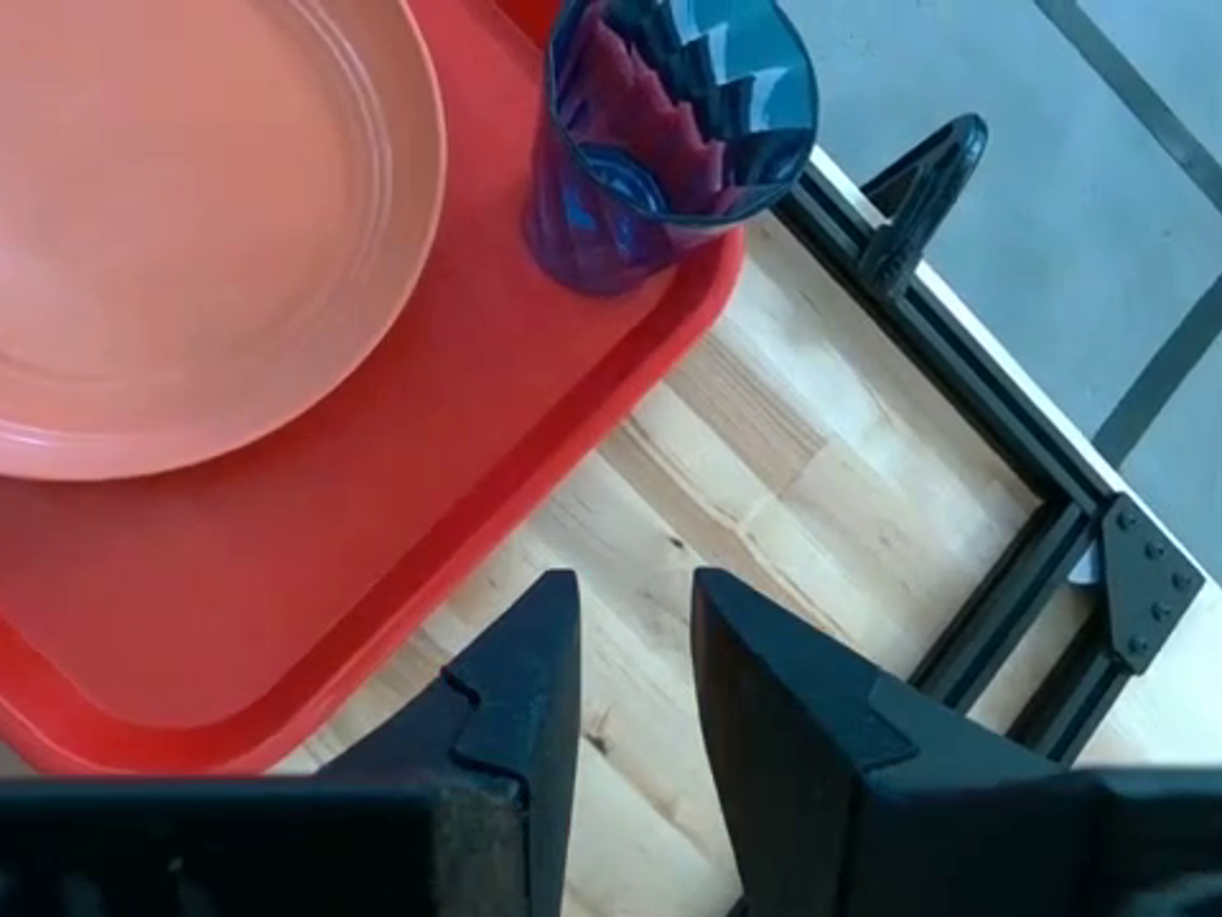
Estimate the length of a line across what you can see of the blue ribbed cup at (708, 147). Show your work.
Actual span ≈ 8.7 cm
Endpoints: (535, 147), (810, 147)
Span in pixels = 810 − 535 = 275 px
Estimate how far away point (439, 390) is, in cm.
34.2
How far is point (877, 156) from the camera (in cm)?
141.0
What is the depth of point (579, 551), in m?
0.349
